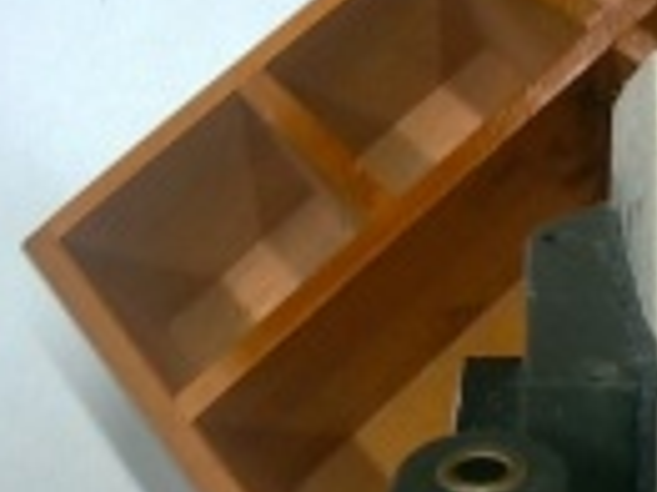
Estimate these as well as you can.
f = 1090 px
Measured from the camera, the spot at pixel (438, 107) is 303 millimetres away.
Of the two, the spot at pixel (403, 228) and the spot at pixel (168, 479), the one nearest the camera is the spot at pixel (403, 228).
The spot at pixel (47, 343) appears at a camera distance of 319 millimetres.
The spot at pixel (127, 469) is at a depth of 289 millimetres.
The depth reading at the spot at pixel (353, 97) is 291 millimetres.
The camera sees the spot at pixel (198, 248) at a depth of 292 millimetres.
